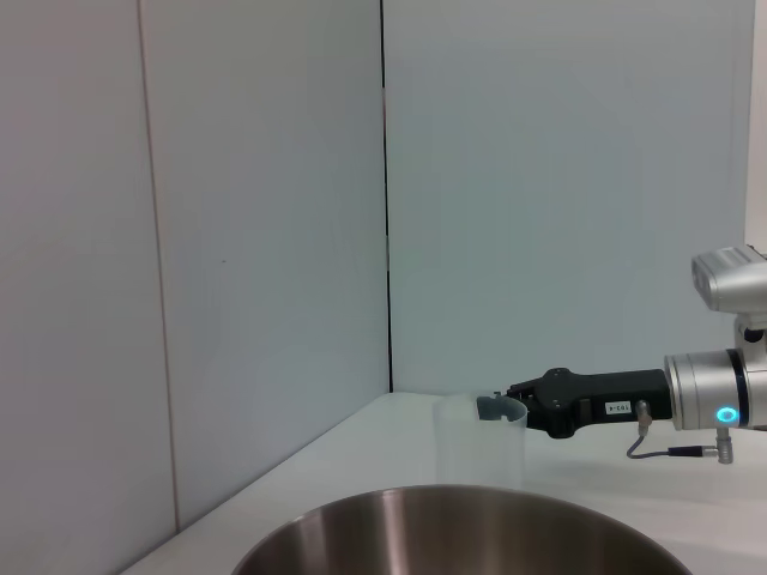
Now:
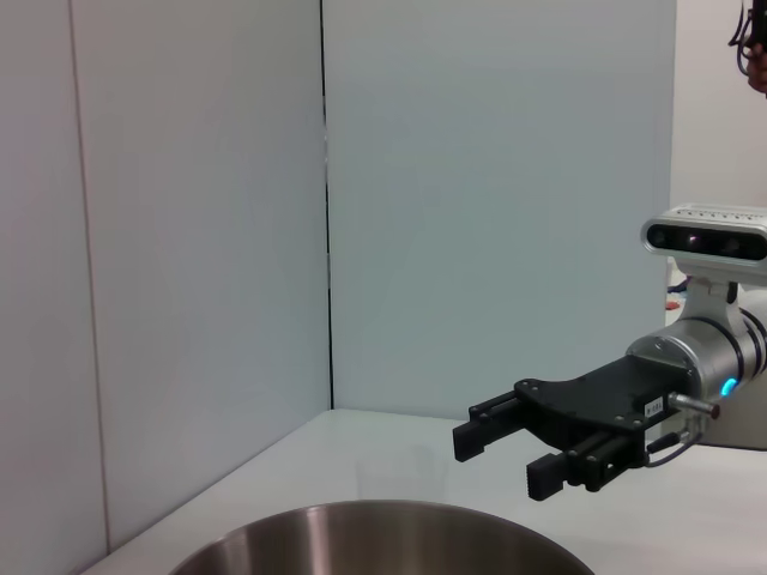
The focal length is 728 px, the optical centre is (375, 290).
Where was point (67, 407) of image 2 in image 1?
[138, 387]
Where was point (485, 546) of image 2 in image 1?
[568, 533]
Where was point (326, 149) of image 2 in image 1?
[385, 128]
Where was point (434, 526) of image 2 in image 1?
[513, 511]
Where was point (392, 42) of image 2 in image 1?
[453, 17]
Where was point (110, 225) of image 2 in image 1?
[178, 206]
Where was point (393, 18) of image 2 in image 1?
out of view
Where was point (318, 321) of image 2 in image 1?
[376, 303]
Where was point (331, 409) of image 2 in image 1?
[390, 391]
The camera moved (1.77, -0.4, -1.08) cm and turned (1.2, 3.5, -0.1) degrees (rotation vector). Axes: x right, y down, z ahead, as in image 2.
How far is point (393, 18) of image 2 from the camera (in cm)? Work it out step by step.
In image 1: out of view, so can't triangulate
Depth ≈ 86.4 cm
